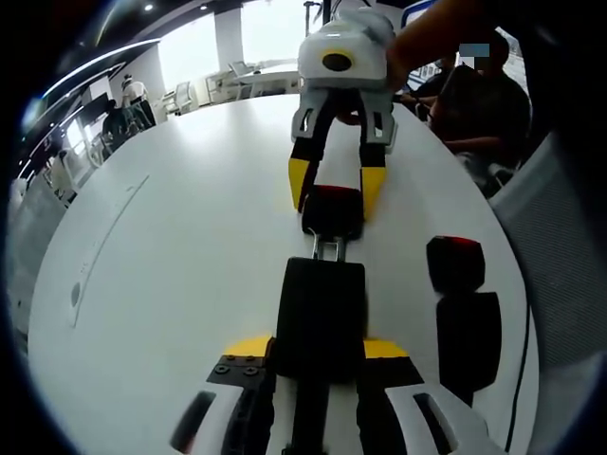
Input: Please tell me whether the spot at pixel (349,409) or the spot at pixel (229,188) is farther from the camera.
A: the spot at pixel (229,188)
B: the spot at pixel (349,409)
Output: A
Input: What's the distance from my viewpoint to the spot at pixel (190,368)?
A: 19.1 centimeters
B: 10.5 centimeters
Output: B
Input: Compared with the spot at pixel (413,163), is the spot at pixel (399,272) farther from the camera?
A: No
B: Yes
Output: A
